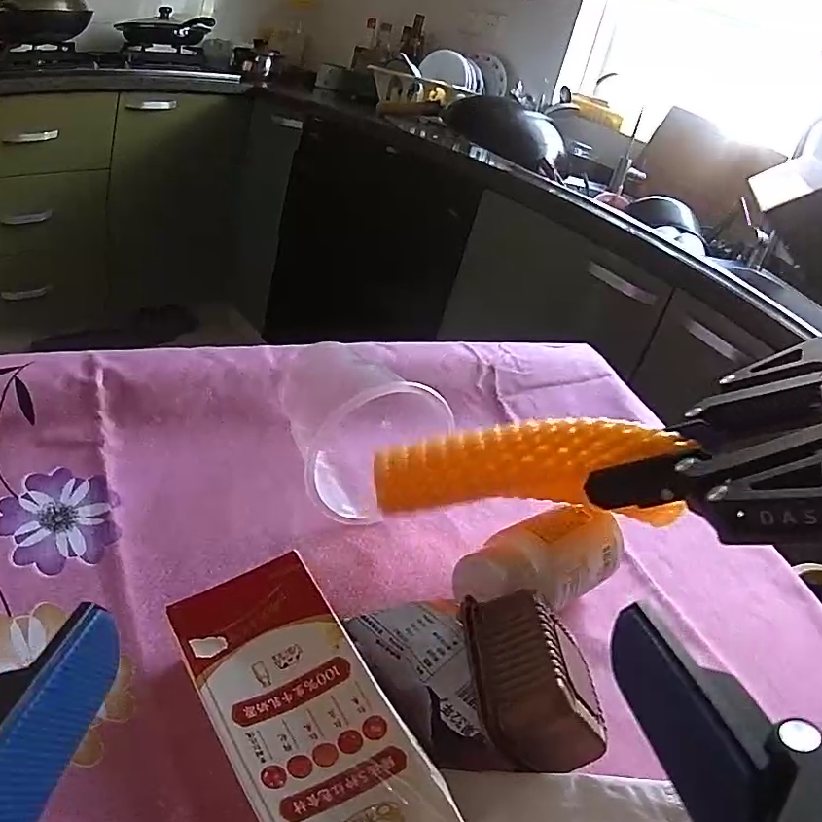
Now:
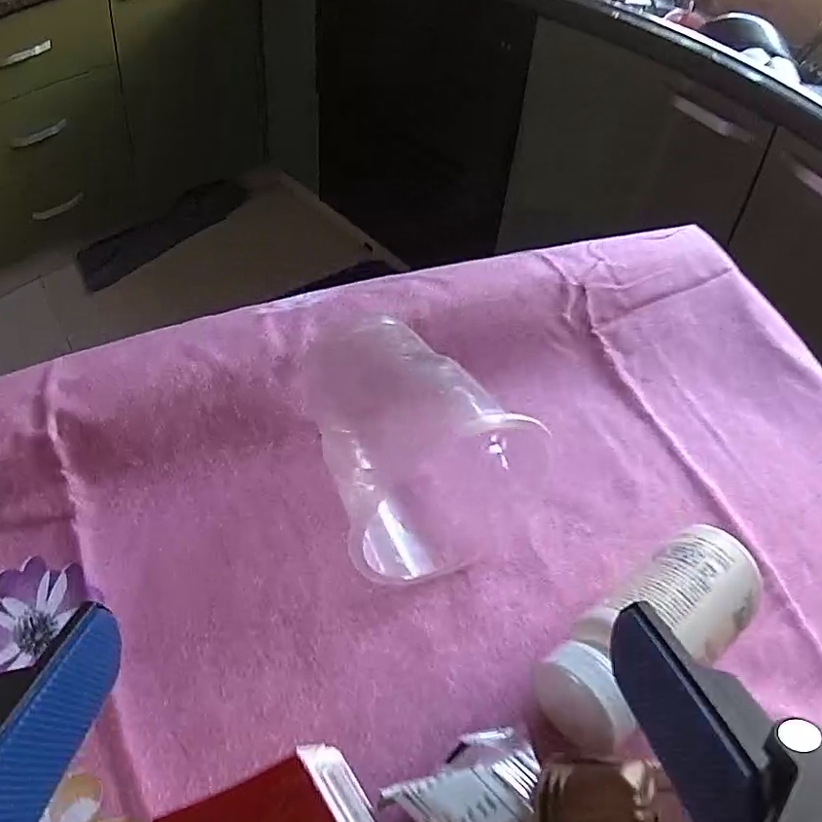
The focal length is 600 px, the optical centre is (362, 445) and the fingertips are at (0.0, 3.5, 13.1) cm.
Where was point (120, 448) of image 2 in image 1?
[146, 406]
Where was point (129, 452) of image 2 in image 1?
[153, 411]
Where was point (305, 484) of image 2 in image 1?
[282, 456]
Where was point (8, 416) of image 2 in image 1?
[61, 365]
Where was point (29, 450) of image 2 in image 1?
[78, 390]
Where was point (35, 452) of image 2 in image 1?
[82, 393]
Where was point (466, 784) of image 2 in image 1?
[407, 609]
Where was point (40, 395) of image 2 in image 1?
[89, 358]
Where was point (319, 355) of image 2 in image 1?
[300, 375]
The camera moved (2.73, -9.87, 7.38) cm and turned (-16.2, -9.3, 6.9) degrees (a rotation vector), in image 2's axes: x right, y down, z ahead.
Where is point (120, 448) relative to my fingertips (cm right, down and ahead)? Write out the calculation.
In image 1: (146, 406)
Lens distortion: small
Corrected for the turn = (146, 406) rotated by (16.2, 9.3, -6.9) degrees = (229, 255)
Parallax in y = 255 - 448 = -193 px
Pixels from centre = 255 - 445 = -190 px
Depth = (focal length · move down - pixels from centre · move ahead) / parallax = (600 · (-9.87) - (-190) · 7.38) / (-193) = (-5922 - (-1402.2)) / (-193) = -4519.8 / (-193) = 23.4 cm
Right of the camera ≈ -10.0 cm
Down from the camera ≈ 0.2 cm
From the fingertips = (right, down, depth) - fingertips = (-10.0, 0.2, 23.4) - (0.0, 3.5, 13.1) = (-10.0, -3.3, 10.3) cm
Is that point where the fingertips would close? no
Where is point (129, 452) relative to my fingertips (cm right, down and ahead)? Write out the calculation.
In image 1: (153, 411)
Lens distortion: small
Corrected for the turn = (153, 411) rotated by (16.2, 9.3, -6.9) degrees = (237, 259)
Parallax in y = 259 - 452 = -193 px
Pixels from centre = 259 - 445 = -186 px
Depth = (focal length · move down - pixels from centre · move ahead) / parallax = (600 · (-9.87) - (-186) · 7.38) / (-193) = (-5922 - (-1372.68)) / (-193) = -4549.32 / (-193) = 23.6 cm
Right of the camera ≈ -9.7 cm
Down from the camera ≈ 0.3 cm
From the fingertips = (right, down, depth) - fingertips = (-9.7, 0.3, 23.6) - (0.0, 3.5, 13.1) = (-9.7, -3.2, 10.5) cm
Is that point where the fingertips would close? no
